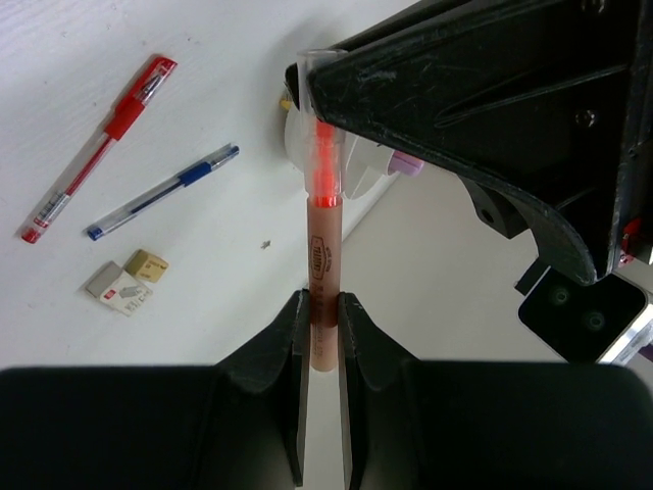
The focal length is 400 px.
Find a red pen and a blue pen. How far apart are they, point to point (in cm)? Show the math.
Red pen: pixel (139, 96), depth ~ 25.6 cm
Blue pen: pixel (211, 162), depth ~ 35.7 cm
Offset across the image ~ 3.0 cm
Depth offset = 35.7 - 25.6 = 10.1 cm
Straight-line distance = sqrt(offset across the image**2 + depth offset**2) = sqrt(3.0**2 + 10.1**2) = 10.5 cm
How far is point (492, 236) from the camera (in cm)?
85.7
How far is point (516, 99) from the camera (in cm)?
10.7
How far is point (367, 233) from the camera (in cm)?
87.2
